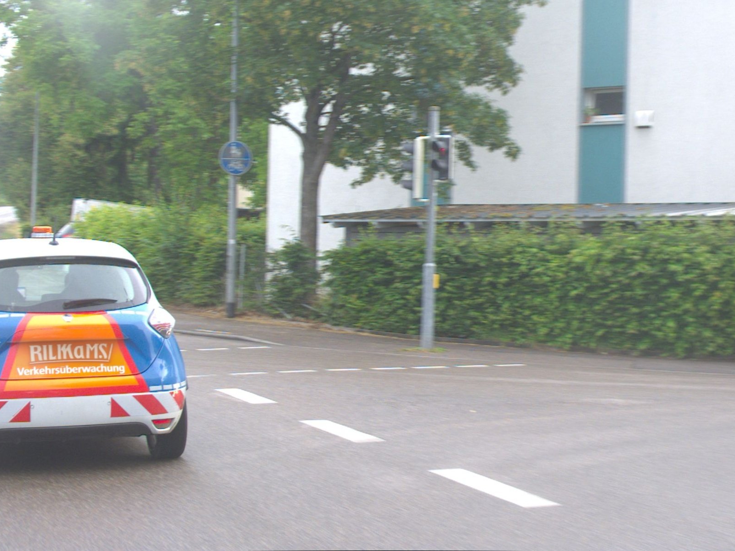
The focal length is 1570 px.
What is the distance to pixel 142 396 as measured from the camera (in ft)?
32.7

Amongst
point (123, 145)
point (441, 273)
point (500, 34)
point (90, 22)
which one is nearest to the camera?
point (441, 273)

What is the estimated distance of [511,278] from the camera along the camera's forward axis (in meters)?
23.9

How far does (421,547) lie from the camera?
807 centimetres

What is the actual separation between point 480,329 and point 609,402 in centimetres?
839

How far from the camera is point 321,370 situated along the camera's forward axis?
62.1 ft

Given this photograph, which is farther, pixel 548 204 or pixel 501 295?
pixel 548 204

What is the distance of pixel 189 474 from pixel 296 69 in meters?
15.3

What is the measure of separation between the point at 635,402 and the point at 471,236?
892 cm

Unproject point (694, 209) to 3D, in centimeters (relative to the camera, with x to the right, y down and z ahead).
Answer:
(559, -113, 2689)

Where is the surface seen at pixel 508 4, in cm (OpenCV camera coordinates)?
(244, -465, 2715)

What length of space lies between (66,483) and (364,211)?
24222 millimetres

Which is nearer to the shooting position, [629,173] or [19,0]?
[629,173]

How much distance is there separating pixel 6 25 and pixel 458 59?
1285 inches

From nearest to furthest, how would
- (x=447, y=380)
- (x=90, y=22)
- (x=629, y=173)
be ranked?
(x=447, y=380) → (x=629, y=173) → (x=90, y=22)

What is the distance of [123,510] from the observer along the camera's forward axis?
941 cm

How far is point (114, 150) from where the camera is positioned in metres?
62.4

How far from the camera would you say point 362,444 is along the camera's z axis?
11999 millimetres

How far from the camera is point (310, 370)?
18.9 metres

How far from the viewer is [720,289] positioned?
2268 centimetres

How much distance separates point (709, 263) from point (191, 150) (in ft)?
112

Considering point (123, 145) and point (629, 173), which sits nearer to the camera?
point (629, 173)

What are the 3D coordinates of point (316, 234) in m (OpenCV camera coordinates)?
(-0.92, -0.73, 28.28)
